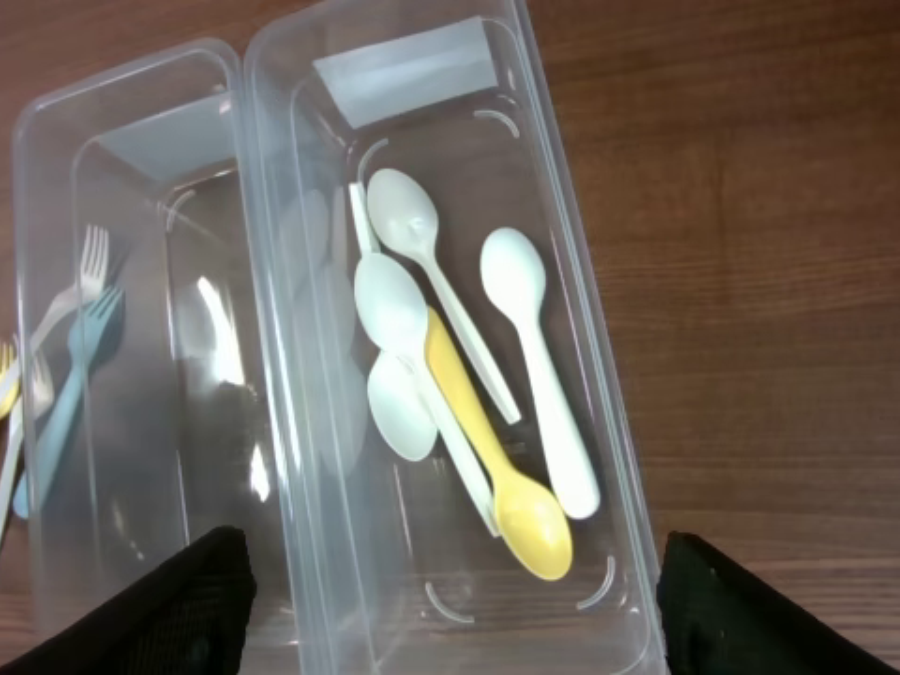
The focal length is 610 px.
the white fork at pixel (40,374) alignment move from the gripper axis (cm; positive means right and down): [-27.7, 11.9]
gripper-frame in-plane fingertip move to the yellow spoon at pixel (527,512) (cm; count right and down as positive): [3.5, 13.4]
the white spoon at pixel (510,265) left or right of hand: right
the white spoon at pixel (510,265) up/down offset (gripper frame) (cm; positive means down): 2.9
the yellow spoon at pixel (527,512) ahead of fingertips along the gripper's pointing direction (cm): 16.6
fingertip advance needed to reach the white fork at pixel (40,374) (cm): 28.1
